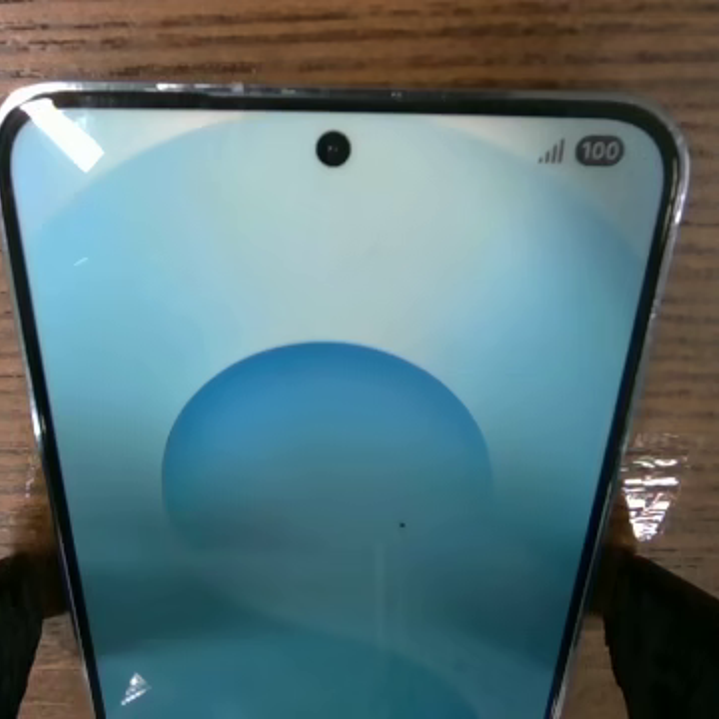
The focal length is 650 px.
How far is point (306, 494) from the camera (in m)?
0.082
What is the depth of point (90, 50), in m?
0.069
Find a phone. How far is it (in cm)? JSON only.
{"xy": [336, 272], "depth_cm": 7.0}
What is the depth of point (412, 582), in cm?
8.8
